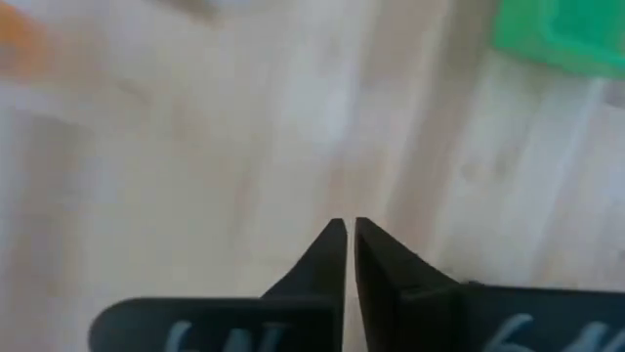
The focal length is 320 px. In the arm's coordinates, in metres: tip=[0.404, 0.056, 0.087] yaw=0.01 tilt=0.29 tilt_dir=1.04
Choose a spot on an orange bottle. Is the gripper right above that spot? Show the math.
Orange bottle: pixel (22, 42)
Where the gripper would land: (312, 193)
Offset right in the picture ≈ -0.148 m
Offset up in the picture ≈ 0.081 m
Picture right, in the arm's axes = (cos(yaw), sin(yaw)) = (cos(0.01), sin(0.01)) = (1.000, 0.010)
Picture up, in the arm's axes = (-sin(yaw), cos(yaw)) = (-0.010, 1.000)
Move = offset right · picture right + offset up · picture up = -0.148 · (1.000, 0.010) + 0.081 · (-0.010, 1.000) = (-0.149, 0.080) m
Goal = tip + move = (0.404, 0.056) + (-0.149, 0.080) = (0.255, 0.136) m
Distance to move = √((-0.149)² + 0.080²) = 0.169 m
Lined up (within 0.02 m)? 0.169 ≥ 0.02, so no
